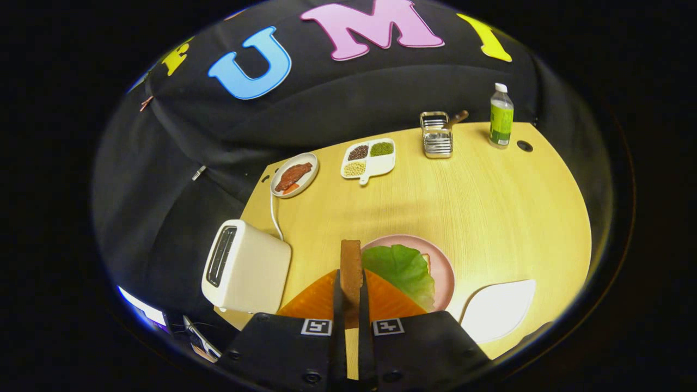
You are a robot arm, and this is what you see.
Weighing the pink plate seen at (444,261) against the spot at pixel (239,97) for camera distance, the nearer is the pink plate seen at (444,261).
The distance from the camera to the spot at pixel (384,206) is 0.40 m.
In this image, the depth of the spot at pixel (209,221) is roughly 0.72 m.
The distance from the camera to the spot at pixel (419,180) is 0.40 m.
From the lens, the spot at pixel (432,116) is about 0.40 m away.
Looking through the camera, the spot at pixel (326,167) is about 0.58 m away.
The distance from the camera to the spot at pixel (373,136) is 0.59 m.
